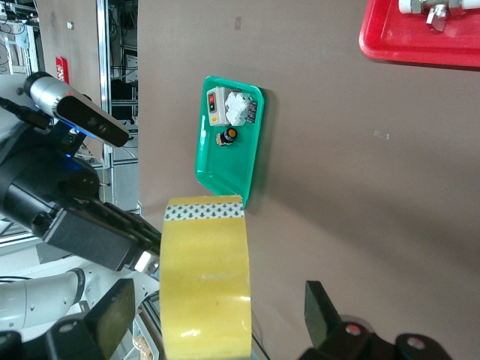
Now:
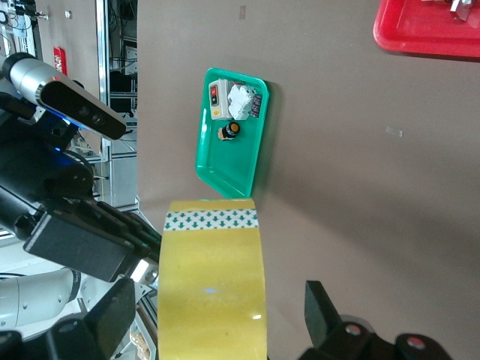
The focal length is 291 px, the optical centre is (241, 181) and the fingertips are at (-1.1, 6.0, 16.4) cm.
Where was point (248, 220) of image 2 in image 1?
[236, 211]
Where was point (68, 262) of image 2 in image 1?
[81, 252]
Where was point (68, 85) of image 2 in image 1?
[79, 98]
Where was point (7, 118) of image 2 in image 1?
[25, 129]
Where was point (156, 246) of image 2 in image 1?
[157, 241]
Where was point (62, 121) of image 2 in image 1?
[72, 130]
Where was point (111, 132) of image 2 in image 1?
[115, 140]
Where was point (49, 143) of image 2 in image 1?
[61, 150]
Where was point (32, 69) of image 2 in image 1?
[50, 86]
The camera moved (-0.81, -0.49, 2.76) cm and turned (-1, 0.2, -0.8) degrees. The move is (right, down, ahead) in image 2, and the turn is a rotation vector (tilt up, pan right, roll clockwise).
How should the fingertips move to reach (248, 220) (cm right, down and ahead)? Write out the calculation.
Same point in image 1: (236, 211)
Lens distortion: small
Corrected for the turn = (236, 211) rotated by (1, -0.2, 0.8) degrees = (235, 206)
Parallax in y = 206 - 220 = -14 px
Pixels from centre = 206 - 181 = 25 px
Depth = (focal length * move down - pixels from centre * move ahead) / parallax = (291 * (-0.49) - 25 * 2.76) / (-14) = (-142.59 - 69) / (-14) = -211.59 / (-14) = 15.1 cm
Right of the camera = (x - centre x) * depth / focal length = (248 - 241) * 15.1 / 291 = 0.4 cm
Down from the camera = (y - centre y) * depth / focal length = (220 - 181) * 15.1 / 291 = 2.0 cm
From the fingertips = (right, down, depth) - fingertips = (0.4, 2.0, 15.1) - (-1.1, 6.0, 16.4) = (1.5, -4.0, -1.3) cm
If I closed now, would that point be between the fingertips? no
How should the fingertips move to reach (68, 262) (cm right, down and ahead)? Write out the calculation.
Same point in image 1: (81, 252)
Lens distortion: small
Corrected for the turn = (81, 252) rotated by (1, -0.2, 0.8) degrees = (79, 245)
Parallax in y = 245 - 262 = -17 px
Pixels from centre = 245 - 181 = 64 px
Depth = (focal length * move down - pixels from centre * move ahead) / parallax = (291 * (-0.49) - 64 * 2.76) / (-17) = (-142.59 - 176.64) / (-17) = -319.23 / (-17) = 18.8 cm
Right of the camera = (x - centre x) * depth / focal length = (68 - 241) * 18.8 / 291 = -11.2 cm
Down from the camera = (y - centre y) * depth / focal length = (262 - 181) * 18.8 / 291 = 5.2 cm
From the fingertips = (right, down, depth) - fingertips = (-11.2, 5.2, 18.8) - (-1.1, 6.0, 16.4) = (-10.1, -0.8, 2.4) cm
If I closed now, would that point be between the fingertips? no
